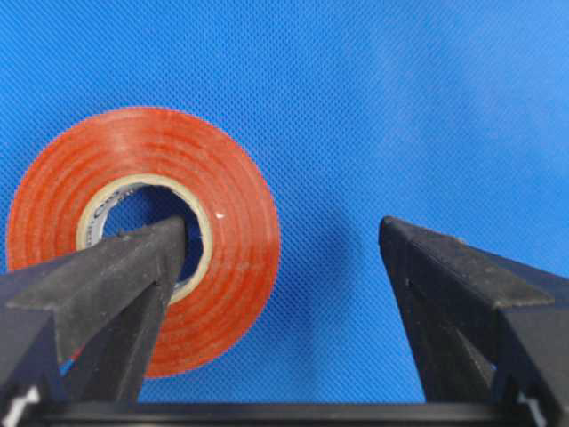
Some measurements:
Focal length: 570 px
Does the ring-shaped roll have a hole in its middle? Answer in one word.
Yes
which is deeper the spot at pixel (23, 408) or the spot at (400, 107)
That's the spot at (400, 107).
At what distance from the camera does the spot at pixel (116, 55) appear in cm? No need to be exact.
Looks like 17cm.
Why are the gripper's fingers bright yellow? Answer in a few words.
They aren't yellow; they're black.
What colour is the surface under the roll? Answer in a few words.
Blue.
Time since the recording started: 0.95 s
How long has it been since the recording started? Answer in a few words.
0.95 s
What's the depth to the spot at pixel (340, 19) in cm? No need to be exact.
Estimated at 18cm.
